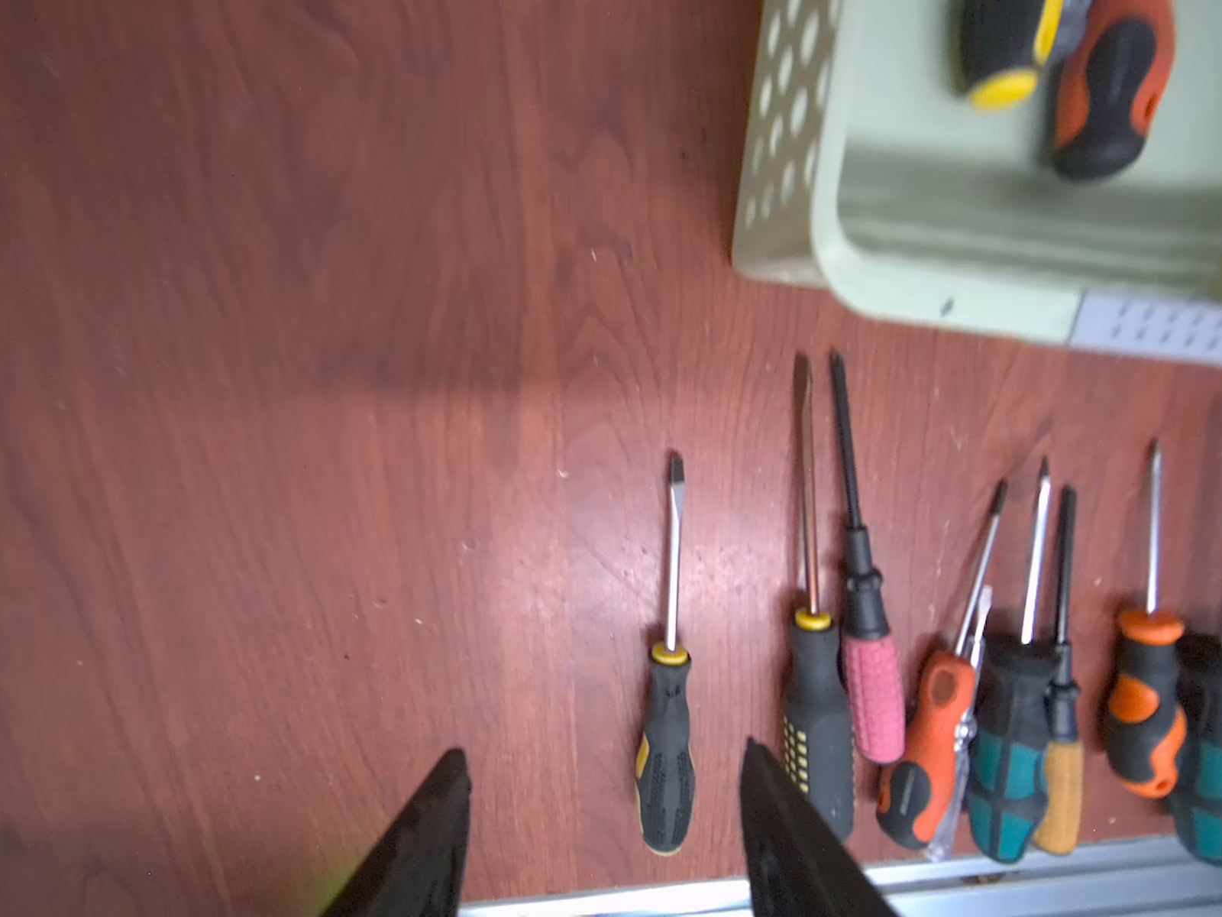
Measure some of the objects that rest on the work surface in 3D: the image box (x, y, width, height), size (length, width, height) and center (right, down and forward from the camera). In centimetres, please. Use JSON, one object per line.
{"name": "pink handled screwdriver", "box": [831, 352, 74, 411], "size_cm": [15.6, 2.0, 2.2], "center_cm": [10.2, 4.1, 20.7]}

